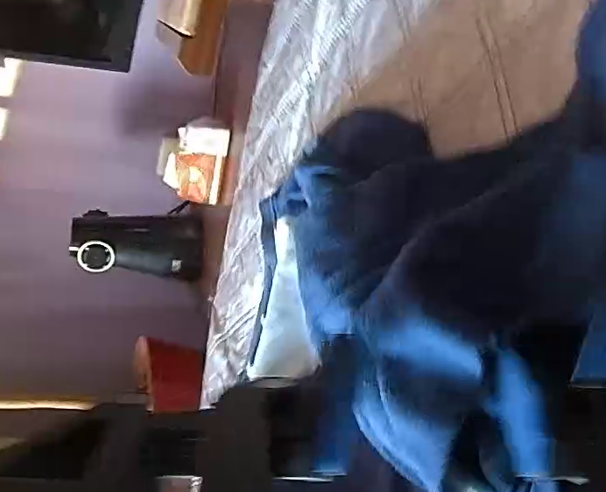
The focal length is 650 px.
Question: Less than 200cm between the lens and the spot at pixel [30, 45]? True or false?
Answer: true

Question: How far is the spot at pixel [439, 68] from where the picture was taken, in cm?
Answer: 22.6

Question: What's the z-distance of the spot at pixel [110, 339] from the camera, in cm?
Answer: 145.9

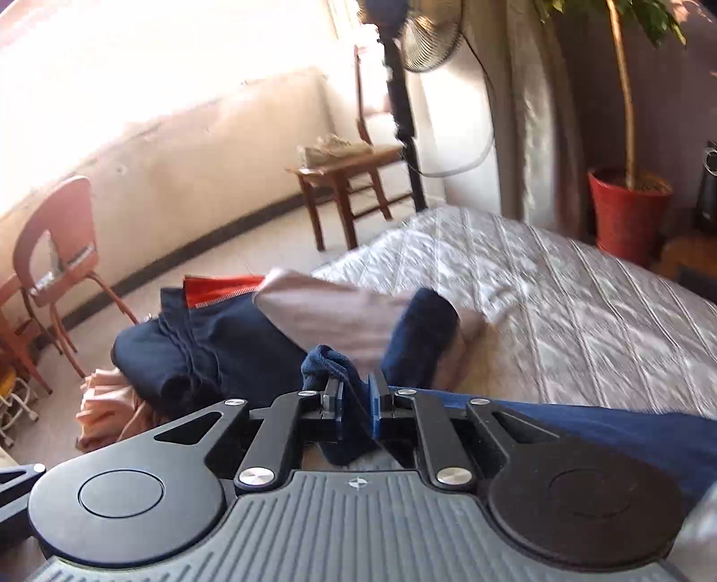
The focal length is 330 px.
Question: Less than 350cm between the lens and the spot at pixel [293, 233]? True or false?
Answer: true

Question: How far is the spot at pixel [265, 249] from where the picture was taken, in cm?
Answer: 207.4

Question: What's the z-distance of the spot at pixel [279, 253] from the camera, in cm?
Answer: 193.2

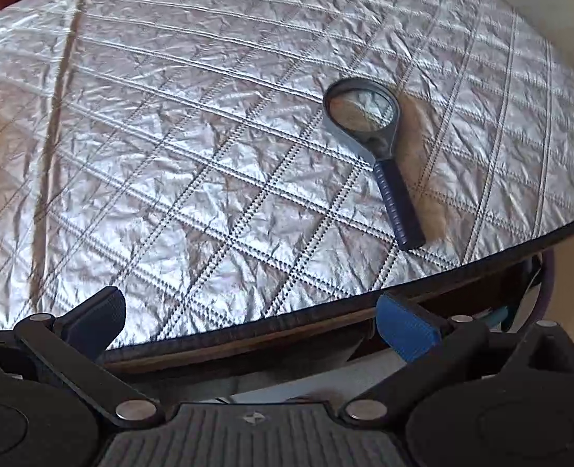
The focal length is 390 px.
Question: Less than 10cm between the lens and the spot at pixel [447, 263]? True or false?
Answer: false

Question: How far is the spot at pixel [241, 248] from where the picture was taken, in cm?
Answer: 26.1

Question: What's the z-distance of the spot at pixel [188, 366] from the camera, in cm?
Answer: 25.9

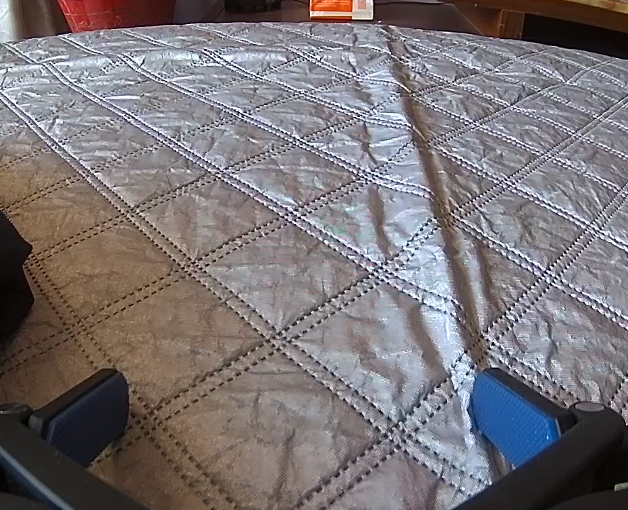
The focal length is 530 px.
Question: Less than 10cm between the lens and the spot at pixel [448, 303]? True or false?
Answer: false

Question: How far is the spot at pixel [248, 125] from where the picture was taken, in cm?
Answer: 27.7

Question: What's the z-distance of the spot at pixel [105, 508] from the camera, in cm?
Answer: 6.2

